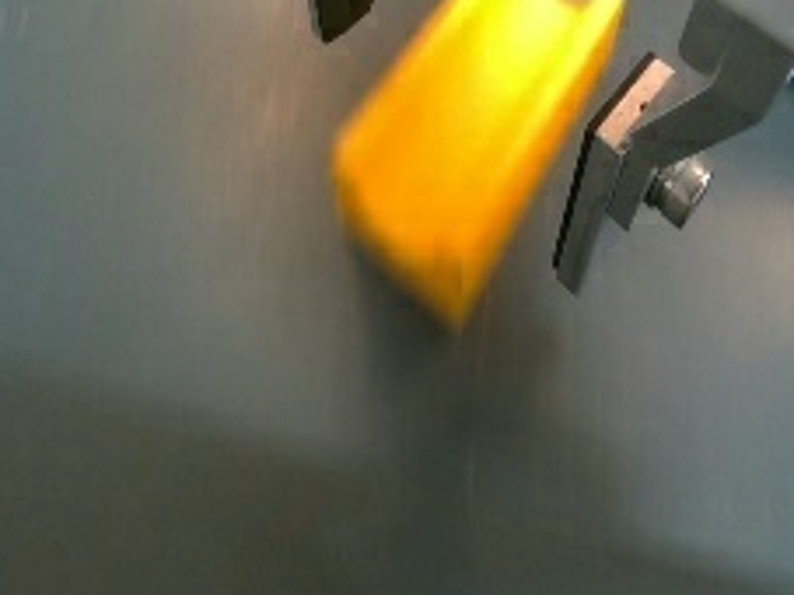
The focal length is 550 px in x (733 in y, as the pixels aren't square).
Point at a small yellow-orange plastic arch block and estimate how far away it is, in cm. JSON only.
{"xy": [438, 169], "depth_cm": 16.5}
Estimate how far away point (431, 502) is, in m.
0.144
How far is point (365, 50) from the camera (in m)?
0.213
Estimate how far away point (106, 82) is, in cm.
20.9
